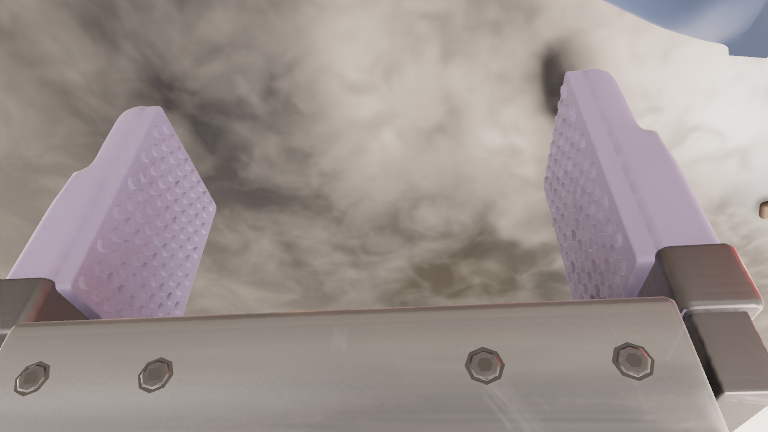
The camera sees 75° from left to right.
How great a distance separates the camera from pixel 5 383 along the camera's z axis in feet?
0.222

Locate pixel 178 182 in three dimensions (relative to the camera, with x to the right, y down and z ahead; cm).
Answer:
(-5.2, -0.8, 12.6)

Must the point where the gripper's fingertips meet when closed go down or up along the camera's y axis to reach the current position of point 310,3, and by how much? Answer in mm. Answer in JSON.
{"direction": "up", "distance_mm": 92}

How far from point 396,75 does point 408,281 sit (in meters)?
0.198

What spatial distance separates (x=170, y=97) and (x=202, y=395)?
275 mm

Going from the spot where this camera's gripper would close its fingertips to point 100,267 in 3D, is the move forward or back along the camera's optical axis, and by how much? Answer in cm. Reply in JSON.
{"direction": "back", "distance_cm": 3.6}

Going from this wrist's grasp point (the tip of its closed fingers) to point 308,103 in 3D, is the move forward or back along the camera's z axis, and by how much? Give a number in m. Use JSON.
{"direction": "forward", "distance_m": 0.171}

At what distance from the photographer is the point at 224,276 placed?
1.402ft

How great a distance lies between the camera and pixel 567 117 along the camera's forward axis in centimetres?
11.1

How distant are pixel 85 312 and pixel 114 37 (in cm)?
23.2

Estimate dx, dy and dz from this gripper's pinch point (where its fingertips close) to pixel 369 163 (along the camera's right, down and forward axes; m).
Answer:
(-0.005, -0.018, 0.204)

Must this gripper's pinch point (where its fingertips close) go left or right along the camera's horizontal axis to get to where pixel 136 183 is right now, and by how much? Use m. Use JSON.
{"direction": "left", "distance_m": 0.049}

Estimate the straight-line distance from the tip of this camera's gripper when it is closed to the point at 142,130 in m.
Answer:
0.053

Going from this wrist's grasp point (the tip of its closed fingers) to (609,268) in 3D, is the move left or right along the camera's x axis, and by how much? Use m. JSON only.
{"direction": "right", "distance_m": 0.046}

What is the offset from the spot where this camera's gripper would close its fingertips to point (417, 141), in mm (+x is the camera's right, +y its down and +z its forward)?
(26, -30, 190)

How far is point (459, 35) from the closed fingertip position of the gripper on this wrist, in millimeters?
166

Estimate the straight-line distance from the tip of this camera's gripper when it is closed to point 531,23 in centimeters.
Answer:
17.8

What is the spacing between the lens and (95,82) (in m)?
0.293

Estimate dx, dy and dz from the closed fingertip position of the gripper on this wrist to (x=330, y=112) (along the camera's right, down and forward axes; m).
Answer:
(-0.028, -0.046, 0.175)

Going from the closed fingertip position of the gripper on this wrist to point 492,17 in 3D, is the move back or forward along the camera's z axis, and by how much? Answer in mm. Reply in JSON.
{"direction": "forward", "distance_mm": 131}
